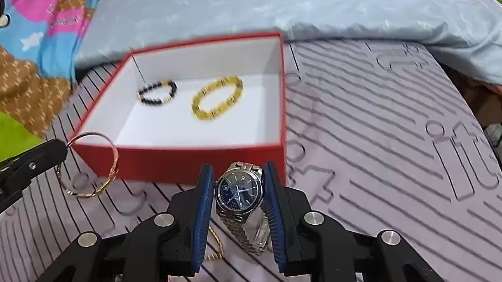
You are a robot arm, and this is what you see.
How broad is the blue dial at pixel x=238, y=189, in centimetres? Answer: 1.9cm
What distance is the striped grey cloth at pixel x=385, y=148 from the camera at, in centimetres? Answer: 23.9cm
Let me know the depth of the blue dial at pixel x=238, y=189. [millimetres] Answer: 116mm
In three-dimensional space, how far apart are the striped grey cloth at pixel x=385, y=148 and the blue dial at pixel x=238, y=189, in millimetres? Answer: 199mm
